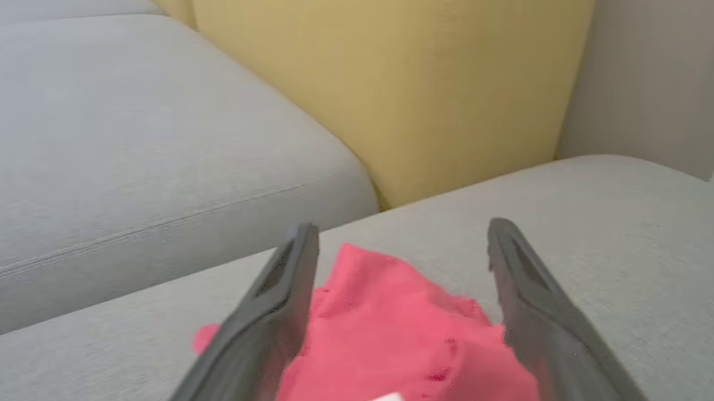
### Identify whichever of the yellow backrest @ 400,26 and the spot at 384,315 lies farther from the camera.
The yellow backrest @ 400,26

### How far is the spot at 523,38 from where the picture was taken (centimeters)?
51.5 centimetres

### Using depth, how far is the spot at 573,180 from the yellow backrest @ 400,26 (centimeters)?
26.7 centimetres

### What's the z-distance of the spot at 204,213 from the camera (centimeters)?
47.9 centimetres

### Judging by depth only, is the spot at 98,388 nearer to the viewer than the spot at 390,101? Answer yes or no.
Yes

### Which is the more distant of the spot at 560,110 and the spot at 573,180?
The spot at 560,110

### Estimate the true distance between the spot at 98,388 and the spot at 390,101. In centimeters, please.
43.1 centimetres

